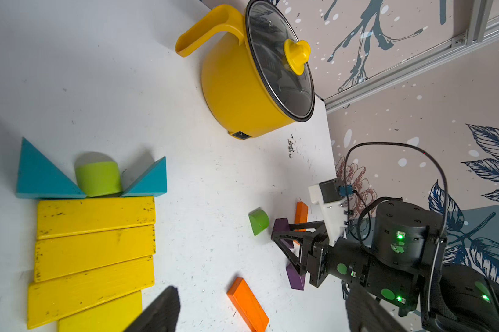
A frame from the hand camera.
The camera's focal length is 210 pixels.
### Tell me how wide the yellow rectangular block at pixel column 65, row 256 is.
2.9 centimeters

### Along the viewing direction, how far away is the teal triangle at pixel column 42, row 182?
15.9 centimeters

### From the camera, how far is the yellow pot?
27.0 centimeters

